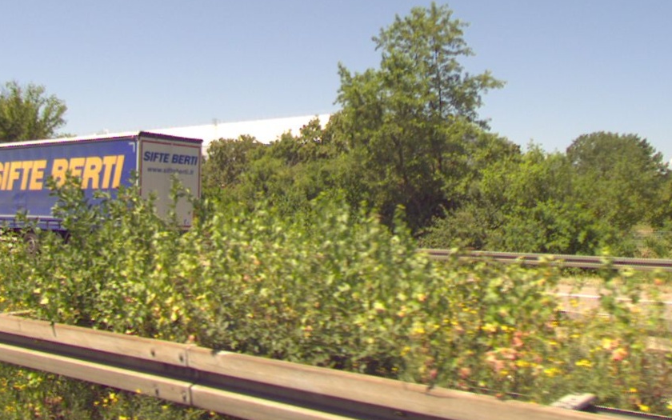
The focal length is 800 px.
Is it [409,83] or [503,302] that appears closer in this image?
[503,302]

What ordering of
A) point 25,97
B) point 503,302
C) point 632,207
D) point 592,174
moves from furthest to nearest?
point 25,97 > point 592,174 > point 632,207 > point 503,302

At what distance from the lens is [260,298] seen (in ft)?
51.7

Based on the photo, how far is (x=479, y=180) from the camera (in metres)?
29.4

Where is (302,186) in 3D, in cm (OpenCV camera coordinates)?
(-147, -96, 3324)

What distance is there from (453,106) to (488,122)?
304cm

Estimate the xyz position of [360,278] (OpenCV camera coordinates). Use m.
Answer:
(0.13, 0.36, 4.45)

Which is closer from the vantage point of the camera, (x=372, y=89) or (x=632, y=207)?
(x=632, y=207)

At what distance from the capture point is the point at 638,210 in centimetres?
2620

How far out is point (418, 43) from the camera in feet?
104

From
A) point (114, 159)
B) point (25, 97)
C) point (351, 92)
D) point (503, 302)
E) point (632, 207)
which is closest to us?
point (503, 302)

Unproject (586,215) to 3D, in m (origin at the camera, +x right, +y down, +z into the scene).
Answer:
(7.60, 0.14, 25.17)

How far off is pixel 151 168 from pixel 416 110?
1087 centimetres

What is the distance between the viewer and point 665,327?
144 inches

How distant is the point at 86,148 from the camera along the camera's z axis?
2432 cm

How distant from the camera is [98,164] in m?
23.9

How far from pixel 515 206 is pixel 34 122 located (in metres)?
56.6

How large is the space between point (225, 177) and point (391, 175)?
7792 millimetres

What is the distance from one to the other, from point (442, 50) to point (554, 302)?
28.6m

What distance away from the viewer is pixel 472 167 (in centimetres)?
2882

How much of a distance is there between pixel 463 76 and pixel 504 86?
1564mm

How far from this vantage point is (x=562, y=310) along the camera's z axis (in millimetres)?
3571
